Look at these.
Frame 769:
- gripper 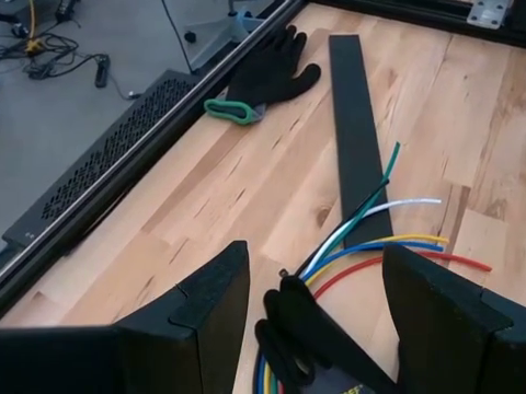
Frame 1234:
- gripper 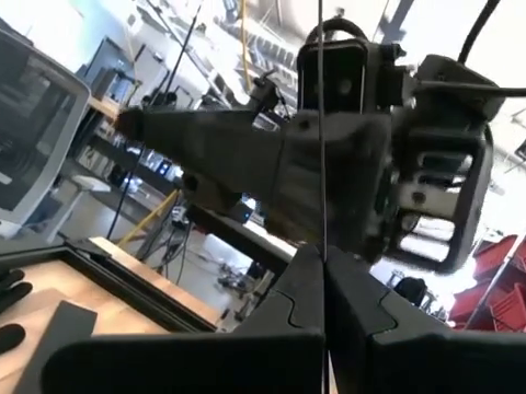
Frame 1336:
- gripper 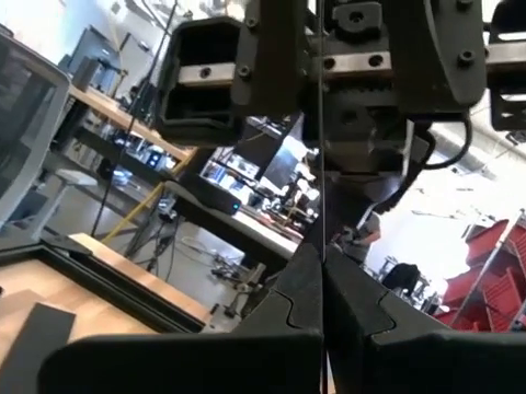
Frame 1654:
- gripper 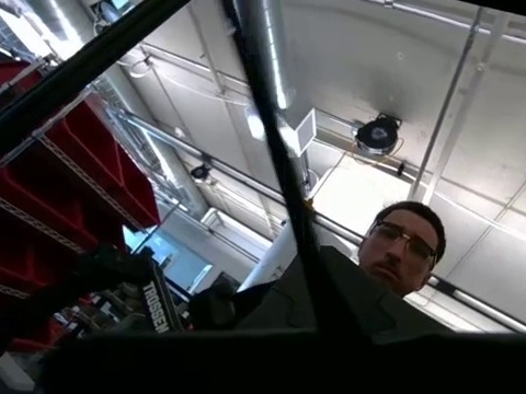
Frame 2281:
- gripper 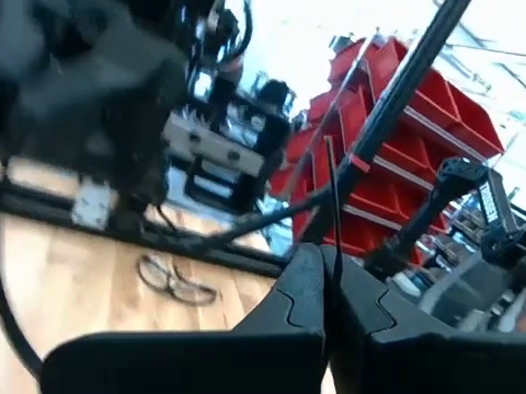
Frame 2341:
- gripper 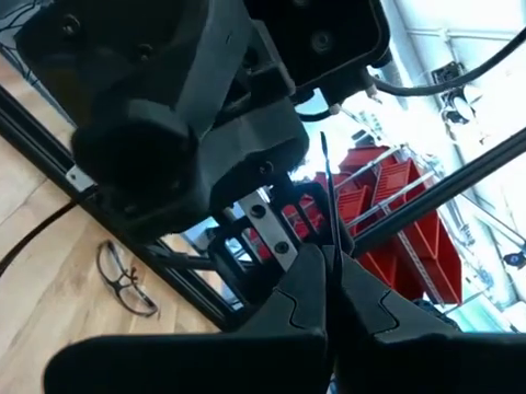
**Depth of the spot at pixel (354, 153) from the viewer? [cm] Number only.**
286.8

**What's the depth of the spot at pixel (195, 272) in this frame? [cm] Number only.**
79.7

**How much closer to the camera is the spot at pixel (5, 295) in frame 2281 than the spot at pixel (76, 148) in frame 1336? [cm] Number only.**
267.7

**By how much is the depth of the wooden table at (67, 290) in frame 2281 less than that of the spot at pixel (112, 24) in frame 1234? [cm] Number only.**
366.3

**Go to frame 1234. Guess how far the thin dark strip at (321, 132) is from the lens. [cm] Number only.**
14.1

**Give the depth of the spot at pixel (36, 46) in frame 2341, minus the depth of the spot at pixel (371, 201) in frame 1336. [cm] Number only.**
-14.8

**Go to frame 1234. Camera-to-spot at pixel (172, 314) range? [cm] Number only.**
61.0

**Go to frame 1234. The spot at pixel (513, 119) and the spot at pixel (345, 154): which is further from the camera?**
spot at pixel (513, 119)

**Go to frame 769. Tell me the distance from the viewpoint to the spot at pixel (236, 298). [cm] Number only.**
8.5

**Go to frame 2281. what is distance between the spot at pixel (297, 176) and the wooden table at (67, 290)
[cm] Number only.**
216.4

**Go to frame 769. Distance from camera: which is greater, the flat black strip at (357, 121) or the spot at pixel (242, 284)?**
flat black strip at (357, 121)

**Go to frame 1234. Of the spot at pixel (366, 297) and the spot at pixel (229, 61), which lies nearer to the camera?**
spot at pixel (366, 297)

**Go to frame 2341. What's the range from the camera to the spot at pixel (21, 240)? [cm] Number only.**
46.1

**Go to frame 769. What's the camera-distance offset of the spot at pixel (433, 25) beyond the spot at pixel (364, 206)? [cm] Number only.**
20.9

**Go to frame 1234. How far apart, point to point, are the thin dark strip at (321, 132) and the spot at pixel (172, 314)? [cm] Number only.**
54.9

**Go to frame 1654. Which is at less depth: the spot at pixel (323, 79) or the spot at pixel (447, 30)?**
spot at pixel (447, 30)

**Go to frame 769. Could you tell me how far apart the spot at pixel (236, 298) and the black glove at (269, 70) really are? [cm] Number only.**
49.7

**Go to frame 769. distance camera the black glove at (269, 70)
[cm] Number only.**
53.3

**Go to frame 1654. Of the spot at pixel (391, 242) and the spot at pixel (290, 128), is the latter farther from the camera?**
yep

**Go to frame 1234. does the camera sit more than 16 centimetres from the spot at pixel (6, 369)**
yep

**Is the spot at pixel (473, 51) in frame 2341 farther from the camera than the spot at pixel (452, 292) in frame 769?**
yep

